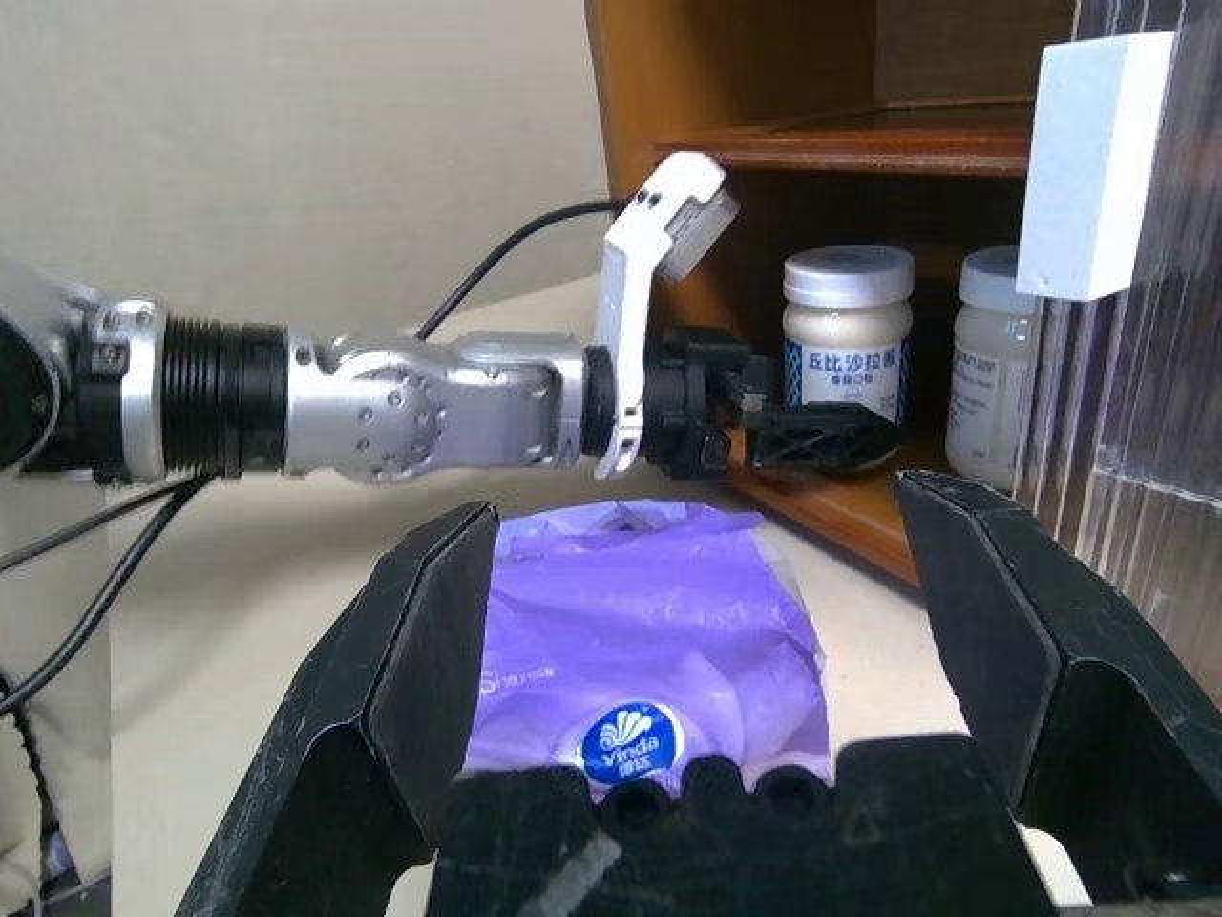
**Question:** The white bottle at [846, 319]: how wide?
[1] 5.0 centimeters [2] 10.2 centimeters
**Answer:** 1

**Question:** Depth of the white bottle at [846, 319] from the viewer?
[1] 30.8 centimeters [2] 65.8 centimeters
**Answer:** 1

